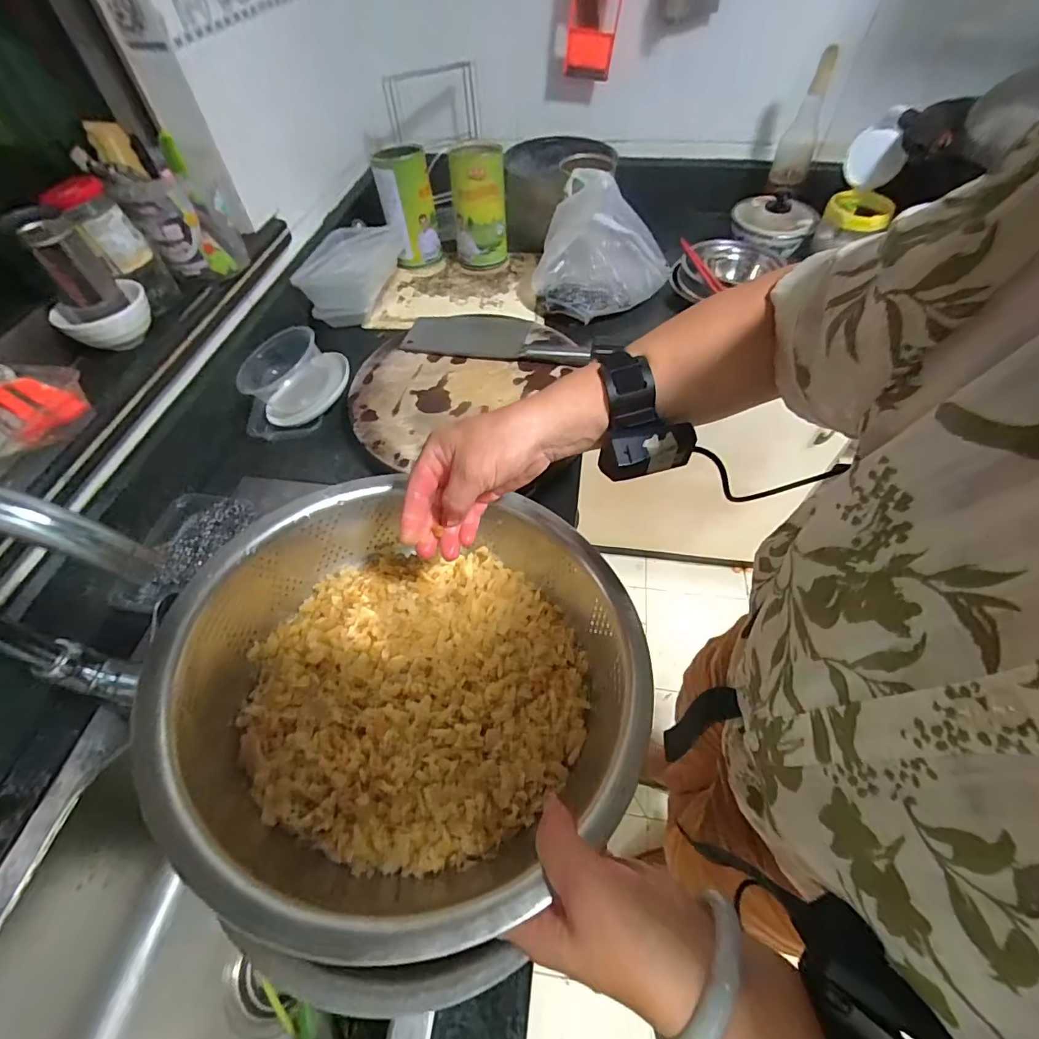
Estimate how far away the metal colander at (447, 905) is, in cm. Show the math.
Endpoints: (131, 721), (652, 721)
Real span ≈ 38.8 cm
Apparent span = 652 - 131 = 521 px
Focal length ≈ 480 px
Distance from the camera = focal length · real span / apparent span = 480 · 38.8 / 521 = 35.7 cm
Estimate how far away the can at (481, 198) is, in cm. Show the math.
Endpoints: (475, 142), (482, 270)
Real span ≈ 24.9 cm
Apparent span = √((482 - 475)² + (270 - 142)²) = 128 px
Distance from the camera = focal length · real span / apparent span = 480 · 24.9 / 128 = 93.4 cm
